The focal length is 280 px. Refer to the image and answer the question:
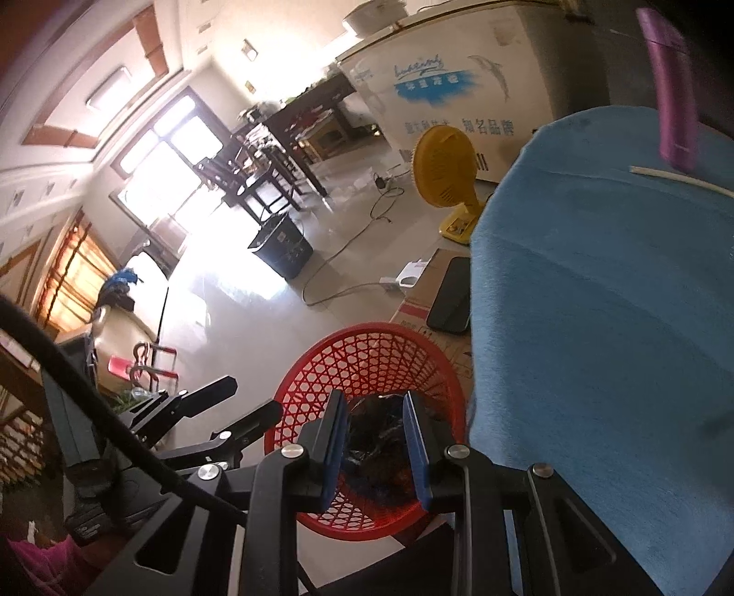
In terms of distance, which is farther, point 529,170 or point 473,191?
point 473,191

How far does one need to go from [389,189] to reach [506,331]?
1644mm

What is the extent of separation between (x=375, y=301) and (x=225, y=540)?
1.108m

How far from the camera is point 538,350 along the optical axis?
16.6 cm

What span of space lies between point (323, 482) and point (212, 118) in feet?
17.395

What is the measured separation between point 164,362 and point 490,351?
111.32 inches

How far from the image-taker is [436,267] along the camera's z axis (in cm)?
48.8

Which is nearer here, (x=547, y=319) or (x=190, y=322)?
(x=547, y=319)

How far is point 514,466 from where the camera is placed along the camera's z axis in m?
0.138

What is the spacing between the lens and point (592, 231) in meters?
0.181

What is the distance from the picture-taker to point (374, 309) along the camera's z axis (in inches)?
44.39

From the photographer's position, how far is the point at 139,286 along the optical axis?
2.491 meters

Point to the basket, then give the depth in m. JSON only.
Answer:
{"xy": [367, 335], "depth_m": 0.331}

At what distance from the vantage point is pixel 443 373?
246mm

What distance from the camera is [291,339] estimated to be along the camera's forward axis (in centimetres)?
130.2

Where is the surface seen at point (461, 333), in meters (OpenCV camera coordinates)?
(0.130, 0.015, 0.400)

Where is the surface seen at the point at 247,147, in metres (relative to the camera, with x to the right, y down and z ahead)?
(-1.535, -2.163, 2.712)

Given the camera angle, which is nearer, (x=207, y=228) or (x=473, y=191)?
(x=473, y=191)
